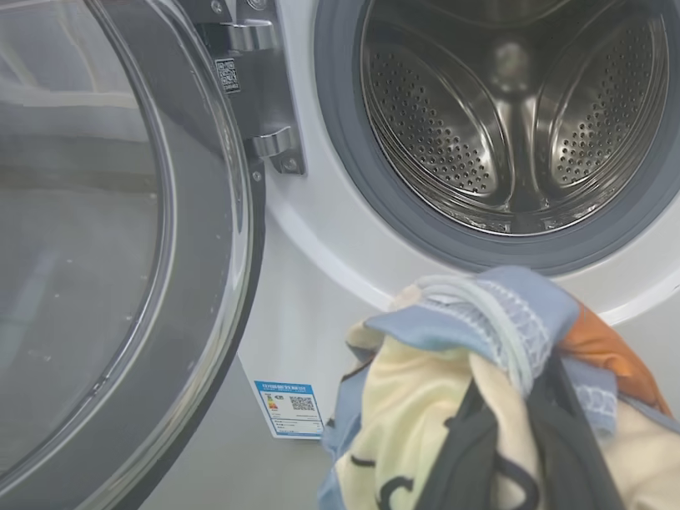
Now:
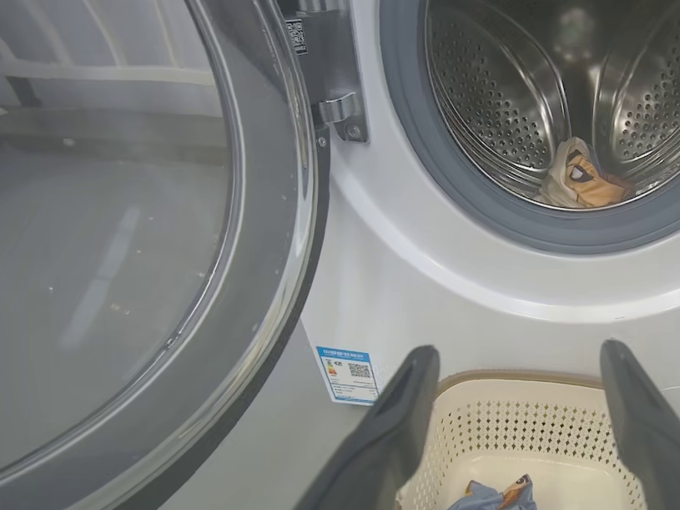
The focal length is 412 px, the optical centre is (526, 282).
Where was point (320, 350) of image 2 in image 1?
[259, 385]
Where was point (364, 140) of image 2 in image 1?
[301, 172]
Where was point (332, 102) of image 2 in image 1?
[267, 137]
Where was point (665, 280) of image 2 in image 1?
[603, 299]
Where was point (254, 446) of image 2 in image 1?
[187, 491]
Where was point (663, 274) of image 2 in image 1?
[601, 293]
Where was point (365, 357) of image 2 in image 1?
[308, 389]
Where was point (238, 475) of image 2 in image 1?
out of view
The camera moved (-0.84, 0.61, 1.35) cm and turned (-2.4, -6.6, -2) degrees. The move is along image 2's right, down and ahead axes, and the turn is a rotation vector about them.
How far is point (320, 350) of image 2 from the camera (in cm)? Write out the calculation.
Match in image 1: (259, 385)
Lens distortion: small
With the camera's turn undone = (259, 385) rotated by (2.4, 6.6, 2) degrees = (321, 353)
Disparity in y = 353 - 350 = 3 px, too small to triangulate
Depth by eye ≈ 48.9 cm
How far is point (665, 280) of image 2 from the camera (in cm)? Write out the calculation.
Match in image 1: (603, 299)
Lens distortion: small
With the camera's turn undone = (603, 299) rotated by (2.4, 6.6, 2) degrees = (653, 286)
Disparity in x = 653 - 665 = -12 px
Pixels from centre = 653 - 526 = 127 px
Depth = (focal length * move right - pixels from centre * move ahead) / disparity = (412 * (-0.84) - 127 * 1.35) / (-12) = (-346.08 - 171.45) / (-12) = -517.53 / (-12) = 43.1 cm
